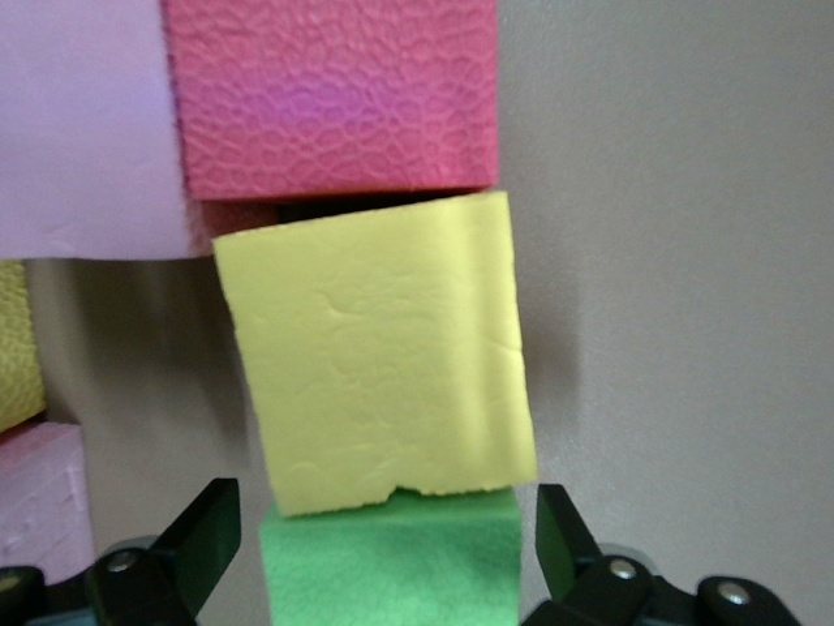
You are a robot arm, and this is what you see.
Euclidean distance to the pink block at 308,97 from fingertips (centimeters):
12.6
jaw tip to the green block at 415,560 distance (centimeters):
5.4
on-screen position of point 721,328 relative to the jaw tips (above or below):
above
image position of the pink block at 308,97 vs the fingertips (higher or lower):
higher
